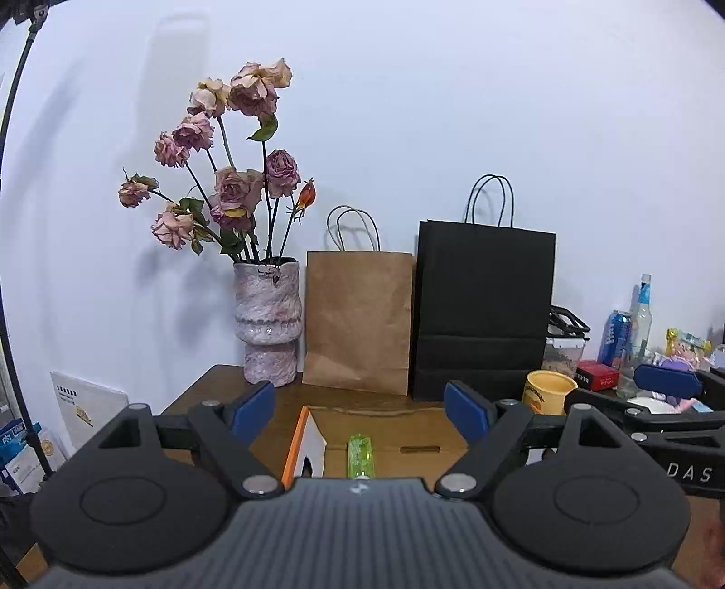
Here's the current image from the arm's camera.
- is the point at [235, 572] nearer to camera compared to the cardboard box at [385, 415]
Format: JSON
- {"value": true}
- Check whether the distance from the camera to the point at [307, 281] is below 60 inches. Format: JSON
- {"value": true}
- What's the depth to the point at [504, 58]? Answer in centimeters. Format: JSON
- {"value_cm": 56.9}
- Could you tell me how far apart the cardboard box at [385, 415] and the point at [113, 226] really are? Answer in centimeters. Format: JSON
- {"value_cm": 81.0}
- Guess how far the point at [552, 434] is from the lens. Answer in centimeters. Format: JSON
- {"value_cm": 8.7}
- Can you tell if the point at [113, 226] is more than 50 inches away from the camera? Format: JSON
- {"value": false}
